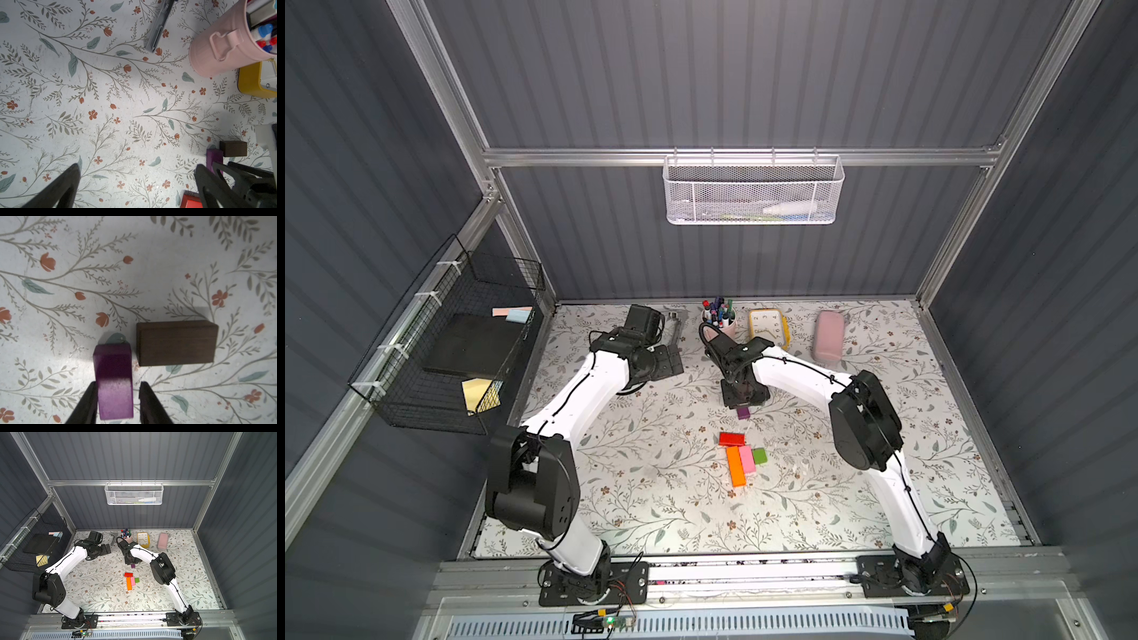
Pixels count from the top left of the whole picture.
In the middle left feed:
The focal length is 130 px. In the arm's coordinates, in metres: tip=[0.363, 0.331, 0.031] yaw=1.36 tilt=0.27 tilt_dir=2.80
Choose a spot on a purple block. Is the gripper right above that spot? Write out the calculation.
Purple block: at (111, 361)
Spot straight below the gripper: (121, 382)
Offset right in the picture ≈ -0.008 m
Offset up in the picture ≈ 0.018 m
Picture right, in the arm's axes = (cos(yaw), sin(yaw)) = (cos(1.36), sin(1.36)) = (0.209, 0.978)
Picture up, in the arm's axes = (-sin(yaw), cos(yaw)) = (-0.978, 0.209)
Move = offset right · picture right + offset up · picture up = -0.008 · (0.209, 0.978) + 0.018 · (-0.978, 0.209) = (-0.019, -0.004) m
Goal = tip + move = (0.363, 0.331) + (-0.019, -0.004) = (0.344, 0.327) m
Length of the move = √((-0.019)² + (-0.004)²) = 0.019 m
Lined up (within 0.02 m)? 0.019 < 0.02, so yes
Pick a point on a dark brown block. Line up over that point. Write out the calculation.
Dark brown block: at (176, 342)
Spot straight below the gripper: (121, 382)
Offset right in the picture ≈ 0.041 m
Offset up in the picture ≈ 0.031 m
Picture right, in the arm's axes = (cos(yaw), sin(yaw)) = (cos(1.36), sin(1.36)) = (0.209, 0.978)
Picture up, in the arm's axes = (-sin(yaw), cos(yaw)) = (-0.978, 0.209)
Move = offset right · picture right + offset up · picture up = 0.041 · (0.209, 0.978) + 0.031 · (-0.978, 0.209) = (-0.022, 0.047) m
Goal = tip + move = (0.363, 0.331) + (-0.022, 0.047) = (0.341, 0.378) m
Length of the move = √((-0.022)² + 0.047²) = 0.052 m
Lined up to begin with (within 0.02 m)? 0.052 ≥ 0.02, so no
